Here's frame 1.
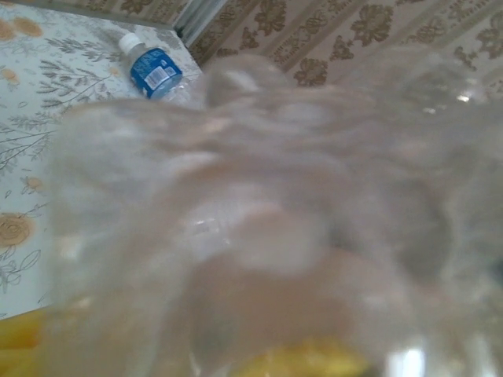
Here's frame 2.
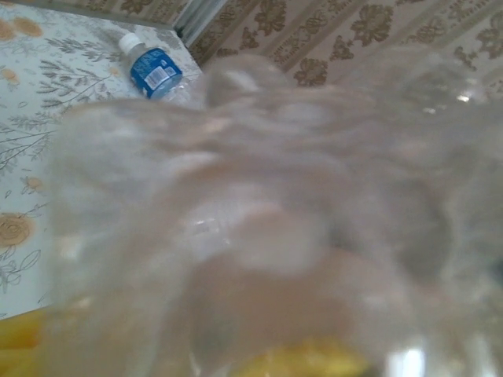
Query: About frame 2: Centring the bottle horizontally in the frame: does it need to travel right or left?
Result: Right.
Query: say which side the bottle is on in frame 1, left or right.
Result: Left.
